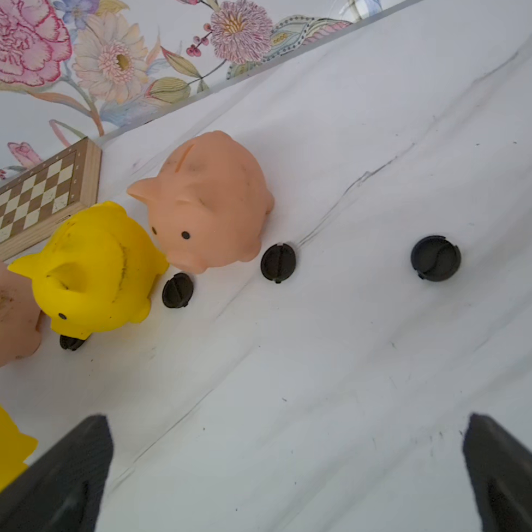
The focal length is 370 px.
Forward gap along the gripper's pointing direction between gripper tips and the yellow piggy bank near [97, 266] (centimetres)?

20.9 cm

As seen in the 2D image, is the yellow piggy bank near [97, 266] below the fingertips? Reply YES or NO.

NO

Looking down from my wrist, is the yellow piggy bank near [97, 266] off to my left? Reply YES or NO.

YES

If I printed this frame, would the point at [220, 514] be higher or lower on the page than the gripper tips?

lower

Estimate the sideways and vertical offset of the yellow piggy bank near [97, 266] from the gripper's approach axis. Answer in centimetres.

16.4 cm to the left / 8.0 cm down

